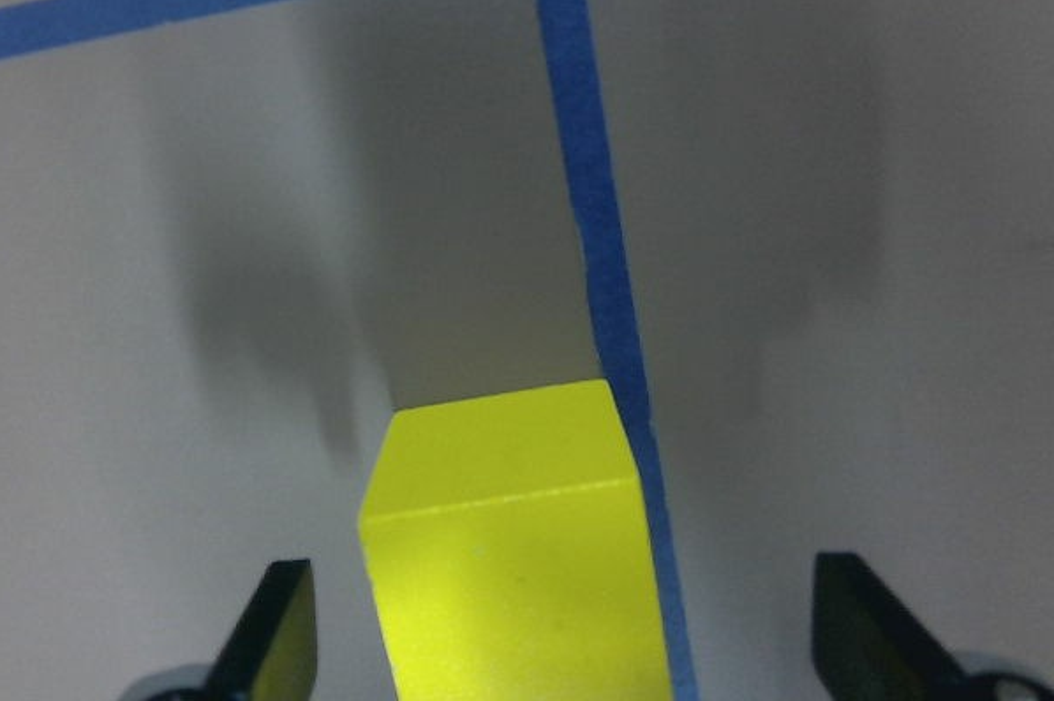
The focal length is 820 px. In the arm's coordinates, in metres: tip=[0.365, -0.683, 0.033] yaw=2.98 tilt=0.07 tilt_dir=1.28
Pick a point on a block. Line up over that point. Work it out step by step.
Block: pixel (508, 543)
Spot straight below the gripper: (558, 574)
Gap right in the image ≈ -0.009 m
Gap up in the image ≈ 0.017 m
Image right, in the arm's axes = (cos(yaw), sin(yaw)) = (cos(2.98), sin(2.98)) = (-0.987, 0.161)
Image up, in the arm's axes = (-sin(yaw), cos(yaw)) = (-0.161, -0.987)
Move = gap right · image right + gap up · image up = -0.009 · (-0.987, 0.161) + 0.017 · (-0.161, -0.987) = (0.006, -0.018) m
Target = tip + move = (0.365, -0.683) + (0.006, -0.018) = (0.371, -0.701) m
Length of the move = √(0.006² + (-0.018)²) = 0.019 m
Lined up already (within 0.02 m)? 0.019 < 0.02, so yes
